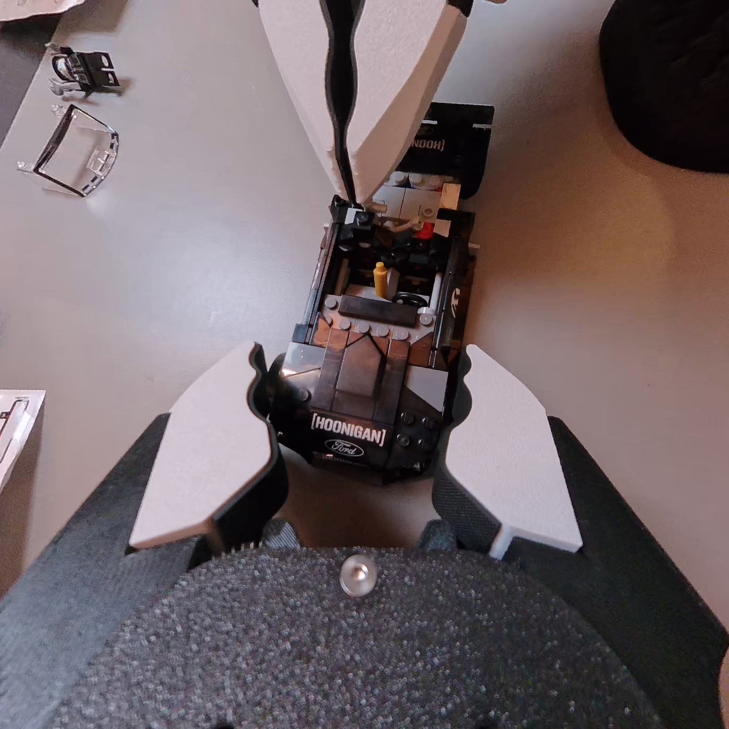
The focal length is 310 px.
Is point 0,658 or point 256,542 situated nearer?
point 0,658

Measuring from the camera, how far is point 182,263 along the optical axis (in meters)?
0.17

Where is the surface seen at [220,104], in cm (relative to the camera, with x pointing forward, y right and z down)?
(19.1, -9.0, -16.2)

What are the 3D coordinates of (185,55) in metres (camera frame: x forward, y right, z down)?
(0.202, -0.119, -0.205)

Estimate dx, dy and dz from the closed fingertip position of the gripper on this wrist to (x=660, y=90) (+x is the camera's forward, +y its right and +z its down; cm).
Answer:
(0.1, 14.1, -12.0)

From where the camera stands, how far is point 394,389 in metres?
0.12

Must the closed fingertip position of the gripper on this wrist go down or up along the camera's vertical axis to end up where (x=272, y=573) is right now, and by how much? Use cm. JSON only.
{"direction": "down", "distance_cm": 4.3}

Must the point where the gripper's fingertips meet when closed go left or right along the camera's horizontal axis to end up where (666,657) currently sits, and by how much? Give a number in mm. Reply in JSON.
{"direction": "right", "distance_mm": 45}

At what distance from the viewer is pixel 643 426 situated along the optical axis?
0.13 metres

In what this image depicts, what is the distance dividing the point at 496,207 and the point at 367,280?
78mm

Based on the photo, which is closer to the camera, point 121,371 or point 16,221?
point 121,371

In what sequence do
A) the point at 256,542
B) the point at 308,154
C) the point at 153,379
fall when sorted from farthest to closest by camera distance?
the point at 308,154, the point at 153,379, the point at 256,542

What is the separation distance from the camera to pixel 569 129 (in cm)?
16.3

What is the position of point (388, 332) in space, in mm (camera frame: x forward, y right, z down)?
(124, 10, -13)

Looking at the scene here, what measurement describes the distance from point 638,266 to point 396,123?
5.24 inches

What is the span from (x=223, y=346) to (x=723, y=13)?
11.39 inches

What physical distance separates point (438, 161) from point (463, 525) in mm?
145

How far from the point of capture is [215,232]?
17.2 cm

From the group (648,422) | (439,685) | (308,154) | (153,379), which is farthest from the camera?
(308,154)

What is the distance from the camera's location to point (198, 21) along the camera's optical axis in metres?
0.21

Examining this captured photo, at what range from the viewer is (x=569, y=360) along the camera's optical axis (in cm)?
13.9

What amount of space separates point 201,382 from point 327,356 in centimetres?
4.5

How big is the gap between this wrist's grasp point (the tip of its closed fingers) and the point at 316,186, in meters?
0.10

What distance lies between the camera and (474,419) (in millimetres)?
85

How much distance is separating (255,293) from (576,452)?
0.15 meters

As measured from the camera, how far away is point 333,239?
0.14 m

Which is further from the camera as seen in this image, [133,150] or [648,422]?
[133,150]
